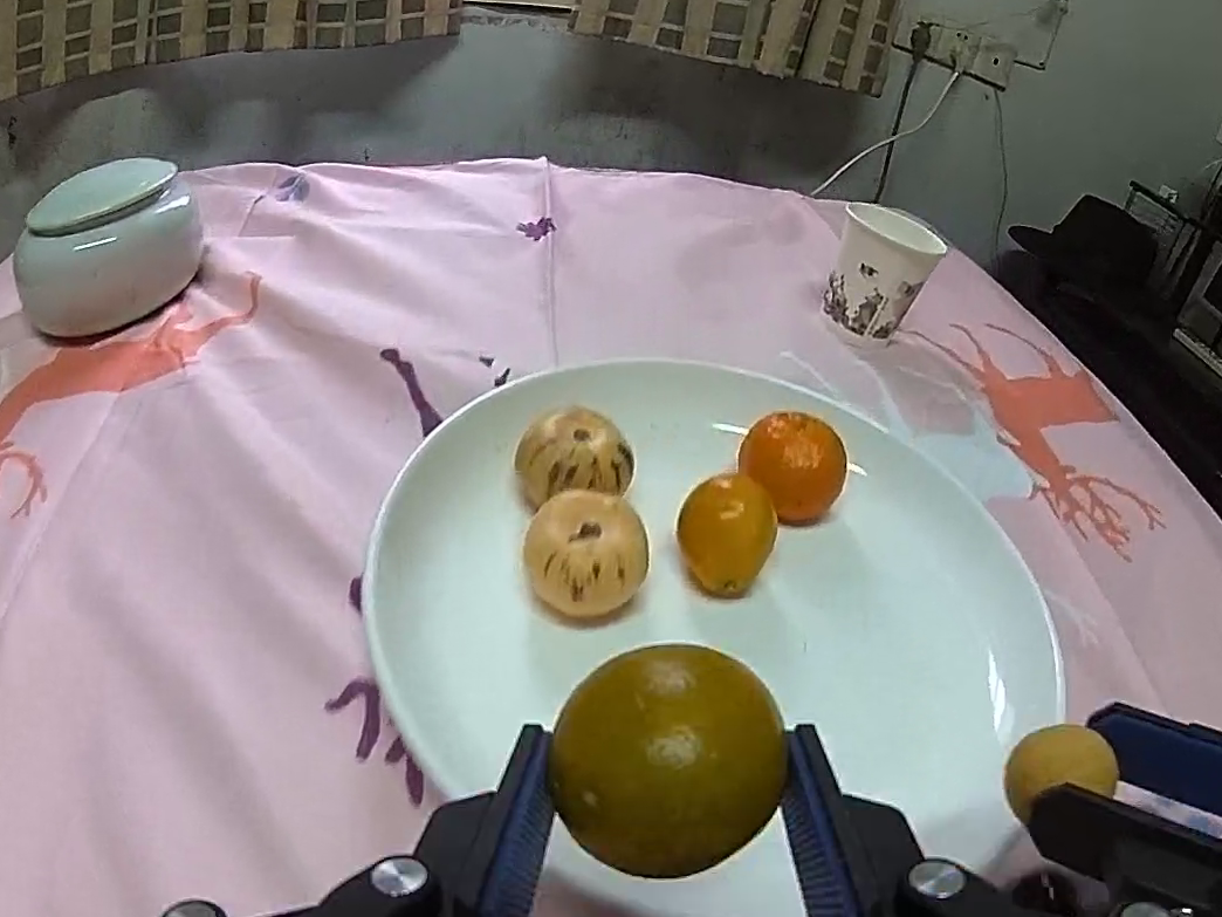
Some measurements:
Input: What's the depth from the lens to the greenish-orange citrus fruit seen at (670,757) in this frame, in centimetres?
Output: ~10cm
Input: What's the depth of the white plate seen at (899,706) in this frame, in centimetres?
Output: ~25cm
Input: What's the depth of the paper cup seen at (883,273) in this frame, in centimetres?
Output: ~41cm
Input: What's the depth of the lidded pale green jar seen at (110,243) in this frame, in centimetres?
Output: ~29cm
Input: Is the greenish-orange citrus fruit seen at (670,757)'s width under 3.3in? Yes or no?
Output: yes
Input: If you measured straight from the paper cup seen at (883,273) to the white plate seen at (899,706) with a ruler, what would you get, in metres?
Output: ~0.29m
